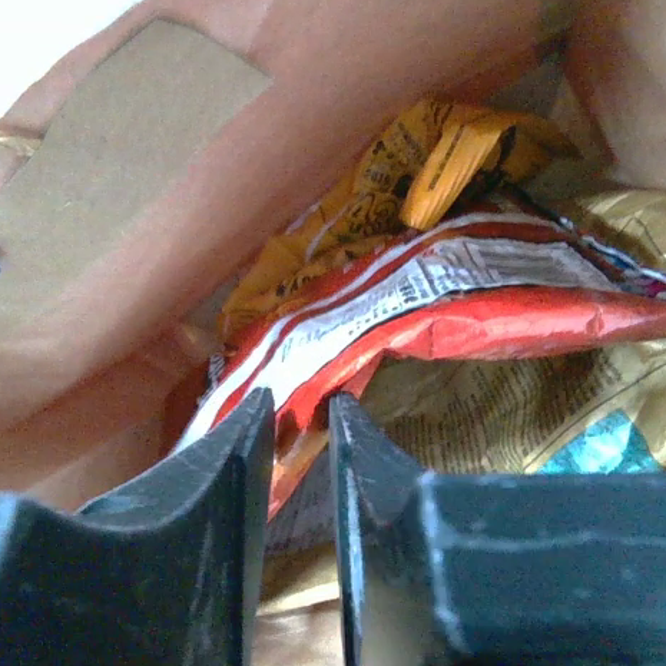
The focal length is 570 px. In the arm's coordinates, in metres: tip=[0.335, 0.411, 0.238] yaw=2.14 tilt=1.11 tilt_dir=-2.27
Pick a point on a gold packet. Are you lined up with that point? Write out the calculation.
Gold packet: at (663, 373)
Going straight down, the gripper lands at: (449, 404)
Offset right in the picture ≈ 0.081 m
Offset up in the picture ≈ 0.008 m
Picture right, in the arm's axes = (cos(yaw), sin(yaw)) = (cos(2.14), sin(2.14)) = (-0.539, 0.842)
Picture up, in the arm's axes = (-sin(yaw), cos(yaw)) = (-0.842, -0.539)
Move = offset right × picture right + offset up × picture up = 0.081 × (-0.539, 0.842) + 0.008 × (-0.842, -0.539) = (-0.050, 0.064) m
New position = tip + move = (0.335, 0.411) + (-0.050, 0.064) = (0.285, 0.475) m
Distance to move = √((-0.050)² + 0.064²) = 0.081 m
Lined up (within 0.02 m)? 0.081 ≥ 0.02, so no
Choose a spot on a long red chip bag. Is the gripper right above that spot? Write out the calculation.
Long red chip bag: at (486, 322)
Going straight down, the gripper lands at: (449, 404)
Offset right in the picture ≈ 0.042 m
Offset up in the picture ≈ 0.019 m
Picture right, in the arm's axes = (cos(yaw), sin(yaw)) = (cos(2.14), sin(2.14)) = (-0.539, 0.842)
Picture up, in the arm's axes = (-sin(yaw), cos(yaw)) = (-0.842, -0.539)
Move = offset right × picture right + offset up × picture up = 0.042 × (-0.539, 0.842) + 0.019 × (-0.842, -0.539) = (-0.039, 0.025) m
New position = tip + move = (0.335, 0.411) + (-0.039, 0.025) = (0.296, 0.436) m
Distance to move = √((-0.039)² + 0.025²) = 0.046 m
Lined up (within 0.02 m)? 0.046 ≥ 0.02, so no
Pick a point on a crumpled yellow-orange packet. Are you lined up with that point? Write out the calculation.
Crumpled yellow-orange packet: at (428, 172)
Going straight down, the gripper lands at: (449, 404)
Offset right in the picture ≈ 0.004 m
Offset up in the picture ≈ 0.094 m
Picture right, in the arm's axes = (cos(yaw), sin(yaw)) = (cos(2.14), sin(2.14)) = (-0.539, 0.842)
Picture up, in the arm's axes = (-sin(yaw), cos(yaw)) = (-0.842, -0.539)
Move = offset right × picture right + offset up × picture up = 0.004 × (-0.539, 0.842) + 0.094 × (-0.842, -0.539) = (-0.081, -0.047) m
New position = tip + move = (0.335, 0.411) + (-0.081, -0.047) = (0.254, 0.364) m
Distance to move = √((-0.081)² + (-0.047)²) = 0.094 m
Lined up (within 0.02 m)? 0.094 ≥ 0.02, so no
